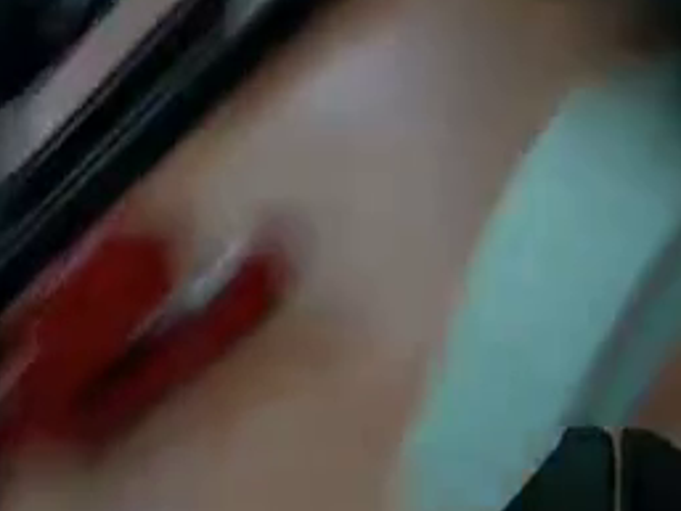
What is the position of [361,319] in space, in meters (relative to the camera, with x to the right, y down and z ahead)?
(0.009, 0.023, 0.315)

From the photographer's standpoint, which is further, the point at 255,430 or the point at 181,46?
the point at 181,46

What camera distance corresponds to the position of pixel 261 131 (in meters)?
0.431

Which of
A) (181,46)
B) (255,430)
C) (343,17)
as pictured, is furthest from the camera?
(181,46)

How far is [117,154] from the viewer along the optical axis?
19.95 inches

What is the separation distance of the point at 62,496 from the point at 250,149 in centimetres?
18.7

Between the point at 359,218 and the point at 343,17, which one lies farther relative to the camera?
the point at 343,17

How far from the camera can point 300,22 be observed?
443 millimetres

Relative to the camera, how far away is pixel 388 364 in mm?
293

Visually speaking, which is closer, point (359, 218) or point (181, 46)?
point (359, 218)

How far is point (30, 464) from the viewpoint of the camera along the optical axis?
0.470 m

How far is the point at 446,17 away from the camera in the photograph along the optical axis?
35.1cm

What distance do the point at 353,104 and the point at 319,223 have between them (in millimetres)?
55

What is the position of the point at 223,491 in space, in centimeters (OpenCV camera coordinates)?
(-4.3, 9.0, 33.6)

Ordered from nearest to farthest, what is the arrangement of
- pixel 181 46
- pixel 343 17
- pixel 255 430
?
pixel 255 430, pixel 343 17, pixel 181 46

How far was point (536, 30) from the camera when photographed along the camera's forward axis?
12.01 inches

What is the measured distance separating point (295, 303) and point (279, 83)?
13.2 cm

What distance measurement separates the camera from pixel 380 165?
0.345m

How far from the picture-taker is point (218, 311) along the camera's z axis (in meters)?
0.384

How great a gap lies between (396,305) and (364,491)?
0.213 feet

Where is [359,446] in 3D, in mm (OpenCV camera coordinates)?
(7, 64, 288)

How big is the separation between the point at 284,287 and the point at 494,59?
12.4 cm
